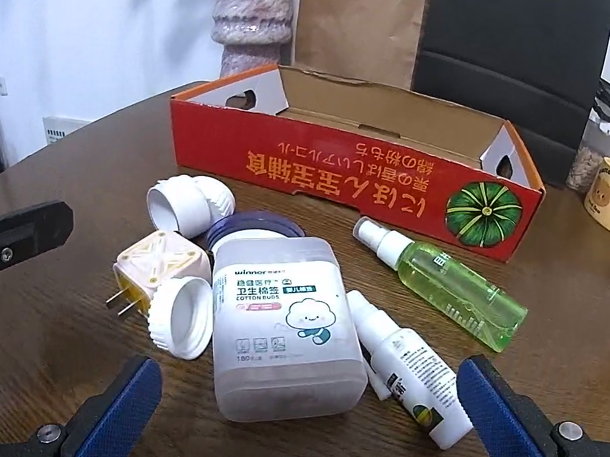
In image terms, the vertical direction the cotton-bud jar must move to reach the red box @ x=350, y=185 is up.
the cotton-bud jar is the destination; in depth from the camera, the red box @ x=350, y=185 goes closer
